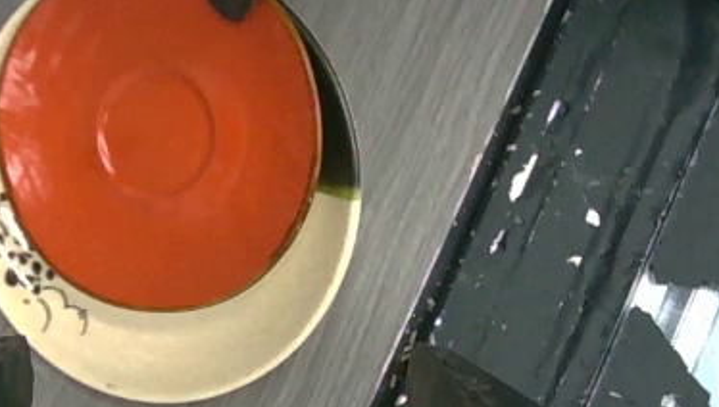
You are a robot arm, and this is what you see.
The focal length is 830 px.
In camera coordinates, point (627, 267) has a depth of 31.3 centimeters.
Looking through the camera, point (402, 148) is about 31.7 centimeters away.
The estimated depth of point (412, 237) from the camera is 31.1 centimeters.
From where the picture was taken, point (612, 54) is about 32.7 centimeters away.
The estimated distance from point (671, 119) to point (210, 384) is 19.2 centimeters.
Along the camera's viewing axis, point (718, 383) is 30.6 centimeters out.
